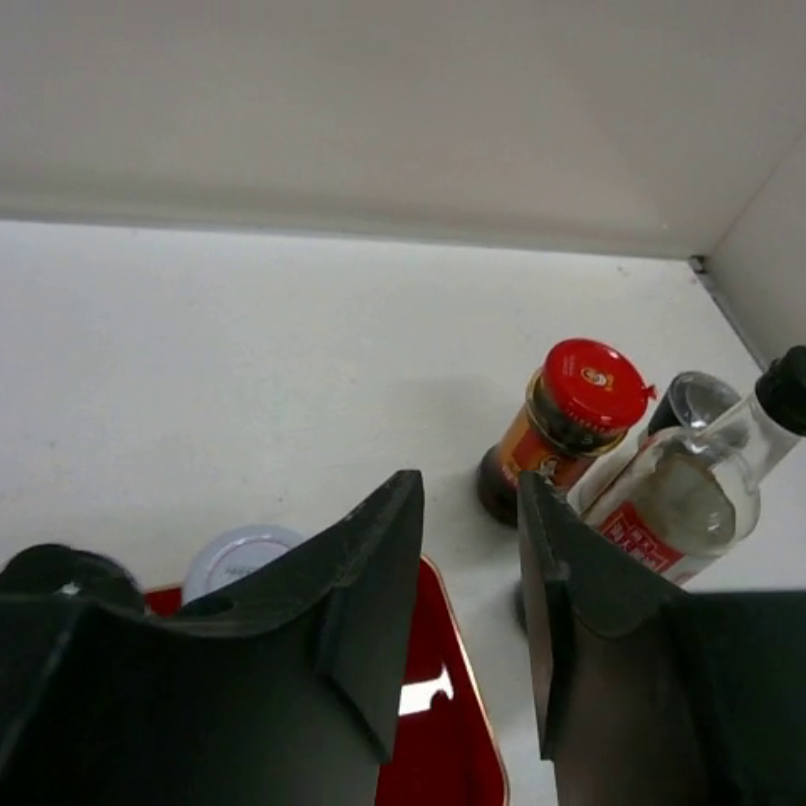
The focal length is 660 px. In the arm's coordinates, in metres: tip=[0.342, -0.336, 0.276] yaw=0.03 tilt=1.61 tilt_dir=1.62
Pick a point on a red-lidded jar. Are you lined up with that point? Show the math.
Red-lidded jar: at (588, 393)
Spot straight below the gripper: (292, 763)
Error right in the image ≈ 0.110 m
Error up in the image ≈ 0.168 m
Image right, in the arm's axes = (cos(yaw), sin(yaw)) = (cos(0.03), sin(0.03)) = (1.000, 0.030)
Image up, in the arm's axes = (-sin(yaw), cos(yaw)) = (-0.030, 1.000)
Move = error right * image right + error up * image up = 0.110 * (1.000, 0.030) + 0.168 * (-0.030, 1.000) = (0.105, 0.171) m
Goal = tip + move = (0.342, -0.336) + (0.105, 0.171) = (0.447, -0.165) m
Length of the move = sqrt(0.105^2 + 0.171^2) = 0.201 m
Lined up (within 0.02 m)? 0.201 >= 0.02, so no
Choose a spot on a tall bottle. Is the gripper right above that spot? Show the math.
Tall bottle: at (680, 504)
Spot straight below the gripper: (292, 763)
Error right in the image ≈ 0.130 m
Error up in the image ≈ 0.078 m
Image right, in the arm's axes = (cos(yaw), sin(yaw)) = (cos(0.03), sin(0.03)) = (1.000, 0.030)
Image up, in the arm's axes = (-sin(yaw), cos(yaw)) = (-0.030, 1.000)
Move = error right * image right + error up * image up = 0.130 * (1.000, 0.030) + 0.078 * (-0.030, 1.000) = (0.128, 0.082) m
Goal = tip + move = (0.342, -0.336) + (0.128, 0.082) = (0.470, -0.254) m
Length of the move = sqrt(0.128^2 + 0.082^2) = 0.152 m
Lined up (within 0.02 m)? 0.152 >= 0.02, so no
